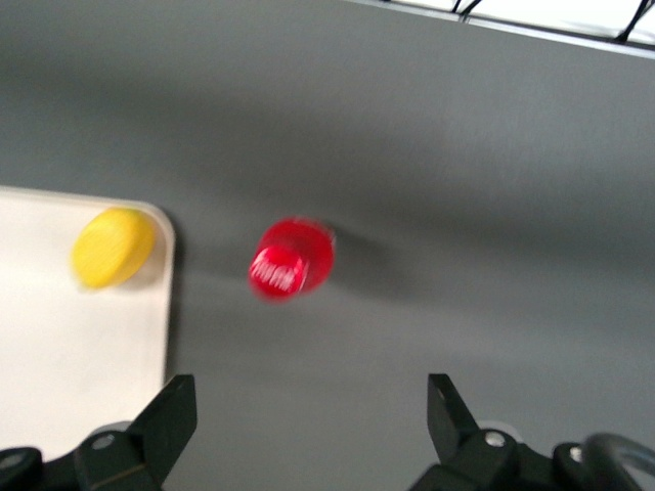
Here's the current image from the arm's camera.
If you measured straight from the point at (x=7, y=319) to the point at (x=558, y=130) with a ruler, what would you get? Round it.
Answer:
55 cm
How far back from the lens is the point at (x=25, y=91)? Round it.
Answer:
The depth is 36 cm.
How far does the camera sit from the point at (x=179, y=470)? Round it.
Answer:
The camera is 38 cm from the point at (x=179, y=470).
Could you estimate how far the point at (x=558, y=130) is from the camera? Round it.
Answer:
The point at (x=558, y=130) sits about 37 cm away.
Please determine how far apart the point at (x=25, y=91) and the point at (x=543, y=108) are. Round it.
Answer:
Close to 48 cm.
How far is the point at (x=173, y=294) from where the picture was taken? Round it.
Answer:
Roughly 37 cm from the viewpoint.
Compute the depth of the point at (x=7, y=319) in camera coordinates. Round it.
Answer:
37 cm, roughly.
Estimate, in the real 3D scene, the distance from the point at (x=25, y=30) to the point at (x=173, y=294). Round it.
Answer:
My estimate is 28 cm.
